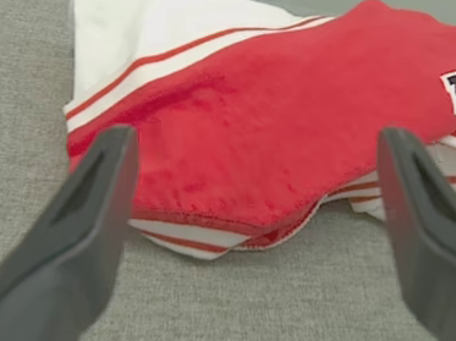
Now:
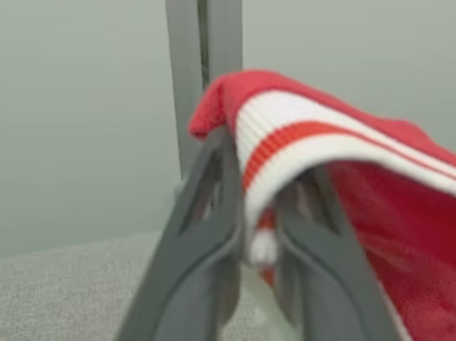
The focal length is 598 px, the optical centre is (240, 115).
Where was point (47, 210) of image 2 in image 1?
out of view
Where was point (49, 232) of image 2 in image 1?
out of view
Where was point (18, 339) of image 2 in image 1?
out of view
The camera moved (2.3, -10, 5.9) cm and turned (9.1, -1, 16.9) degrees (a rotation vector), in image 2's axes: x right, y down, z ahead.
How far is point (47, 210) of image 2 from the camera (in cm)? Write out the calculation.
Match in image 1: out of view, so can't triangulate
Depth by eye ≈ 66.4 cm
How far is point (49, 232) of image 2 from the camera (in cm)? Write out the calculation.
Match in image 1: out of view, so can't triangulate
Depth by eye ≈ 67.5 cm
